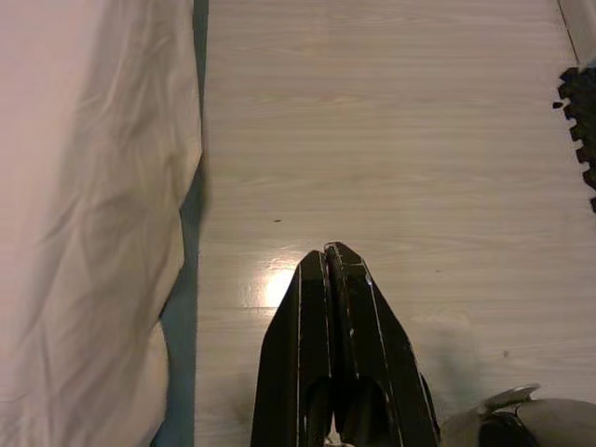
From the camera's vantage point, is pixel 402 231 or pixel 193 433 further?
pixel 402 231

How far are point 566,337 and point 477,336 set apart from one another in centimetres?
18.6

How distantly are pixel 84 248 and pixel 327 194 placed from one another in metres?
0.562

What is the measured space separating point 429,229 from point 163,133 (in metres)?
0.565

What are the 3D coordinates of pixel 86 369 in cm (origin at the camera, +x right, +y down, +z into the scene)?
(-15.6, 10.9, 27.5)

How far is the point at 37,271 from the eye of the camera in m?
0.254

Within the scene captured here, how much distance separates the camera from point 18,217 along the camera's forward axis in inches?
10.74

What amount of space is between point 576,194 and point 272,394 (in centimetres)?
97.5

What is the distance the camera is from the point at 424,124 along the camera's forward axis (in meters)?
0.851

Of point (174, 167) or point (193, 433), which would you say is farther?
point (193, 433)

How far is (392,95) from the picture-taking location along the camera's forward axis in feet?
2.847

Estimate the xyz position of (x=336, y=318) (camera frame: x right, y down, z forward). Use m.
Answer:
(0.008, 0.020, 0.078)

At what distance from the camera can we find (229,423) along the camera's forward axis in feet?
2.092

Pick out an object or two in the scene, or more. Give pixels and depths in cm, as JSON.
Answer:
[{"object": "black foam mat", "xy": [581, 101], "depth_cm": 86.8}, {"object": "bed", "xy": [85, 205], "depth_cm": 30.0}]

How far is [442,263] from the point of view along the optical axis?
0.767m

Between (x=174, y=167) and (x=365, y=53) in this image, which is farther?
(x=365, y=53)

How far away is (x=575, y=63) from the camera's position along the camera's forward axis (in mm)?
902

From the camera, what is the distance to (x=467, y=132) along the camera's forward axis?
2.791ft
